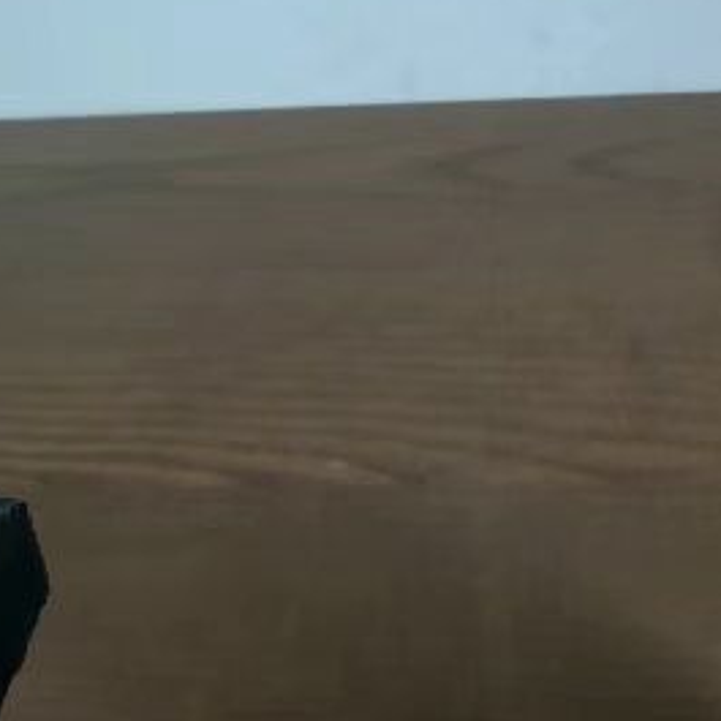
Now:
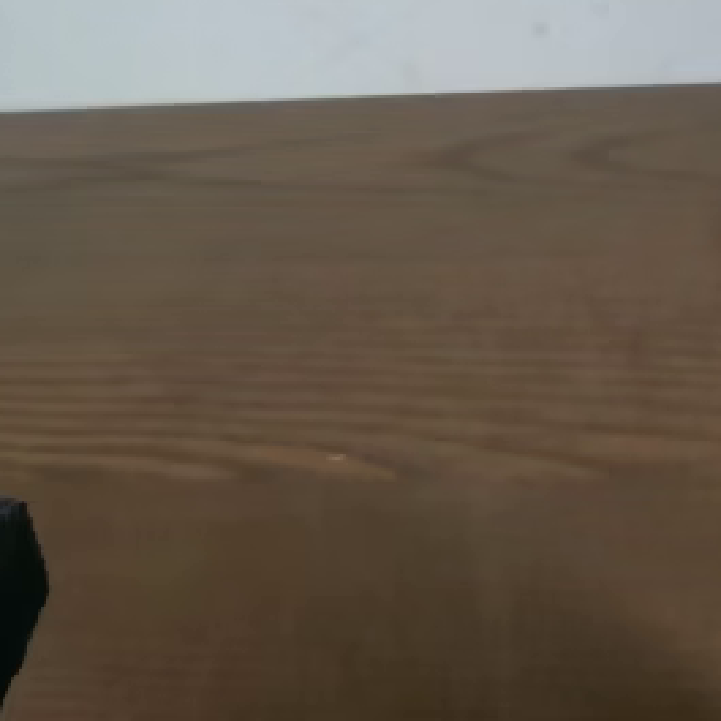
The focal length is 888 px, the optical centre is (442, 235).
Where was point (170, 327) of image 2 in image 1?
[170, 334]
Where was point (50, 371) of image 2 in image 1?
[50, 377]
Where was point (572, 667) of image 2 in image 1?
[572, 675]
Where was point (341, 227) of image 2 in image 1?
[341, 234]
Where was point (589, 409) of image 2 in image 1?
[588, 417]
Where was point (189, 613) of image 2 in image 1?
[189, 620]
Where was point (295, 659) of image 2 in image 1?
[295, 667]
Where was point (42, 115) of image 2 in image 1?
[42, 122]
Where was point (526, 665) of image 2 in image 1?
[526, 672]
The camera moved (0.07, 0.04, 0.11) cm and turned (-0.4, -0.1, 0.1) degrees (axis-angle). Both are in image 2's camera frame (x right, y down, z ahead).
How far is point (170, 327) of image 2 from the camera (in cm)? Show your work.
In image 1: (170, 334)
Lens distortion: small
With the camera's turn undone = (170, 334) rotated by (0.4, 0.1, -0.1) degrees = (172, 328)
Parallax in x = 172 - 170 = 2 px, too small to triangulate
Depth by eye ≈ 40.5 cm
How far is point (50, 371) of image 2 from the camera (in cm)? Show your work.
In image 1: (50, 377)
Lens distortion: small
With the camera's turn undone = (50, 377) rotated by (0.4, 0.1, -0.1) degrees = (53, 371)
Parallax in x = 53 - 50 = 3 px, too small to triangulate
Depth by eye ≈ 38.3 cm
